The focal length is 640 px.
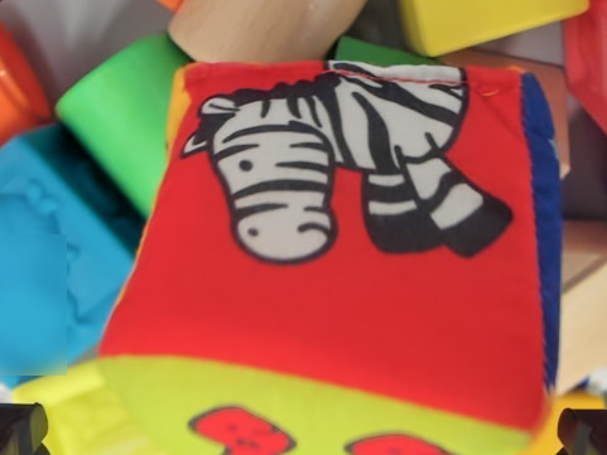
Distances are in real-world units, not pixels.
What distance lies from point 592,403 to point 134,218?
166mm

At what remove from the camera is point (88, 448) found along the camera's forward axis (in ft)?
0.587

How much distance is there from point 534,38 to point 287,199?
0.445 ft

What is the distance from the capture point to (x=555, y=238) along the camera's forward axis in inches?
4.50

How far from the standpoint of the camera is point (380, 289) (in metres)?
0.103

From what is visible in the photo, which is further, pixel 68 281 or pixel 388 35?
pixel 388 35

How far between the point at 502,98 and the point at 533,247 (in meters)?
0.033

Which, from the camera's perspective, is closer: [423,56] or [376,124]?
[376,124]

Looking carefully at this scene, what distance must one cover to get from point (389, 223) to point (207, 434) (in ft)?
0.170

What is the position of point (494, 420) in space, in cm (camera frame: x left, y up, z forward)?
(-2.9, -2.9, 9.5)

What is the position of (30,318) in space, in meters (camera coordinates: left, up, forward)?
(0.076, -0.026, 0.183)

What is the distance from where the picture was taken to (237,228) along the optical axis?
0.110m

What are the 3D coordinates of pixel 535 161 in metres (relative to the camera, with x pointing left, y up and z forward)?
(-0.043, 0.012, 0.119)

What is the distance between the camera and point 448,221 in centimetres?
11.0

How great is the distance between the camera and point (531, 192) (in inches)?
4.52

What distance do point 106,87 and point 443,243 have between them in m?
0.108

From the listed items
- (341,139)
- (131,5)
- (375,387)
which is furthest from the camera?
(131,5)

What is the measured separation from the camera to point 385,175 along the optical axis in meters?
0.115

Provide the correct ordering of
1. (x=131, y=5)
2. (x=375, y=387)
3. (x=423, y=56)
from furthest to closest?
1. (x=131, y=5)
2. (x=423, y=56)
3. (x=375, y=387)

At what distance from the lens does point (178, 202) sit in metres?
0.116

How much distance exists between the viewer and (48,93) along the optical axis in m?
0.217

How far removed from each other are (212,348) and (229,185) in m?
0.031

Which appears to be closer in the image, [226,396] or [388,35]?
[226,396]
